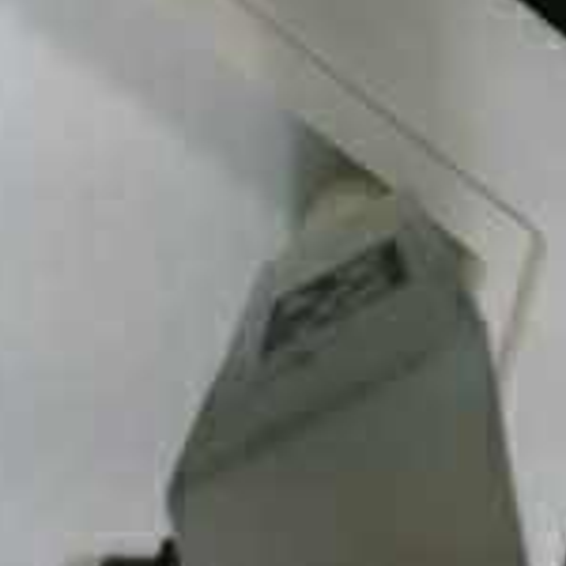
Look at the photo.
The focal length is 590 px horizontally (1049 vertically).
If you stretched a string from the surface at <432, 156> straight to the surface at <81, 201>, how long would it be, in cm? 8.3 cm.
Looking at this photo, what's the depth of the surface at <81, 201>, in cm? 14.6 cm.
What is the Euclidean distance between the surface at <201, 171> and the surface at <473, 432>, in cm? 9.9 cm.
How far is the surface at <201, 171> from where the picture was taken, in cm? 14.2 cm.
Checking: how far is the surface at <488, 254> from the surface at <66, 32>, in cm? 9.8 cm.
